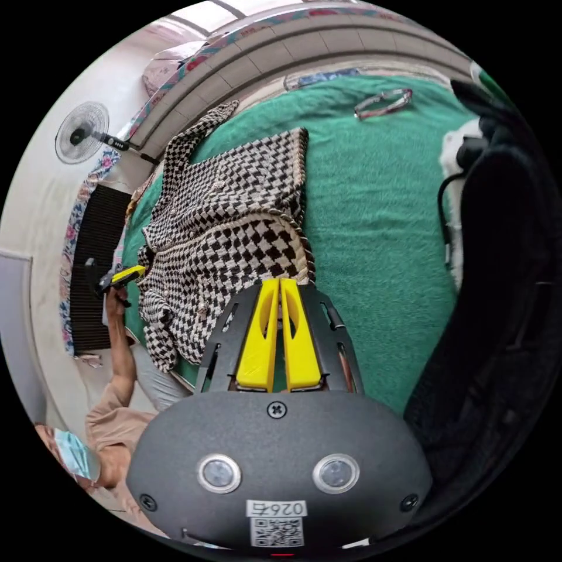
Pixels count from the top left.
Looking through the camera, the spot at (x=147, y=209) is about 57.6 cm away.
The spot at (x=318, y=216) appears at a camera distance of 21.1 cm.
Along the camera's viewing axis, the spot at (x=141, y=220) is 62.3 cm out.
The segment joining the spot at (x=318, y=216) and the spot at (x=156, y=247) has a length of 48.1 cm.
